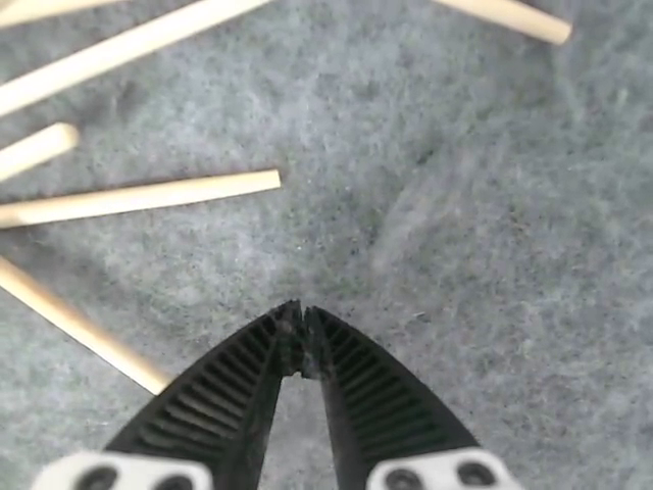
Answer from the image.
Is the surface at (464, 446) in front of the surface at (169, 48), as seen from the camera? Yes.
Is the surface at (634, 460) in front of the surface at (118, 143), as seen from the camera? No.
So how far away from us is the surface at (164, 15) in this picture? The depth is 10.7 centimeters.
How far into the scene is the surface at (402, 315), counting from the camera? About 12.6 centimeters.
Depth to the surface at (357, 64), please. I'd say 11.1 centimeters.
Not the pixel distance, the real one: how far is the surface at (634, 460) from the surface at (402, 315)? Approximately 8.8 centimeters.
